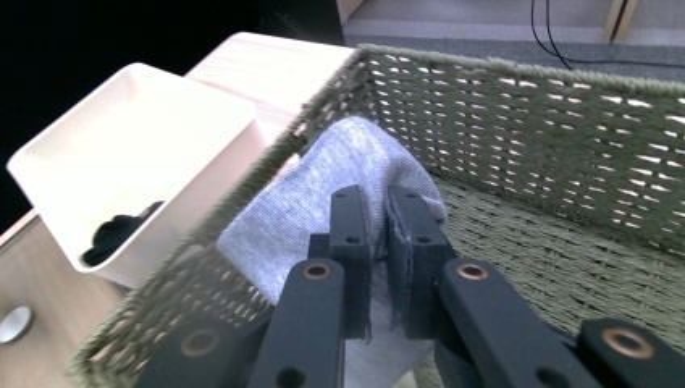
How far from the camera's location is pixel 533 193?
0.259 metres

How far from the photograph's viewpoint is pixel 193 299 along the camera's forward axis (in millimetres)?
212

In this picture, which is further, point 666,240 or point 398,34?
point 398,34

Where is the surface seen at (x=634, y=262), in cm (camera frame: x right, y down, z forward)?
(18.6, 4.5, 22.2)

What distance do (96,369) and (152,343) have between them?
31 mm

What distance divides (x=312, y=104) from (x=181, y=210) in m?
0.150

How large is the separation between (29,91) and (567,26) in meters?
1.793

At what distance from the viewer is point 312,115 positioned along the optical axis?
0.778 feet

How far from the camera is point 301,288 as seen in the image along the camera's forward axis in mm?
64

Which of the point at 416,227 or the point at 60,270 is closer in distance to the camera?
the point at 416,227

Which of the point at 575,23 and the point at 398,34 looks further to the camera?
the point at 398,34

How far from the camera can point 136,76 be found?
0.479m

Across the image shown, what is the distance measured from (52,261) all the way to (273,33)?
4.315ft

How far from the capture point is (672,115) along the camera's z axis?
165 mm

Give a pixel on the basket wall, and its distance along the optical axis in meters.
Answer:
[519,113], 0.216 meters

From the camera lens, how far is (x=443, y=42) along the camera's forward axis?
58.04 inches

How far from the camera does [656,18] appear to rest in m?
1.169

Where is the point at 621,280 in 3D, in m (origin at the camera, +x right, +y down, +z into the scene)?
(0.175, 0.055, 0.218)

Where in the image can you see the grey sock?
(323, 201)
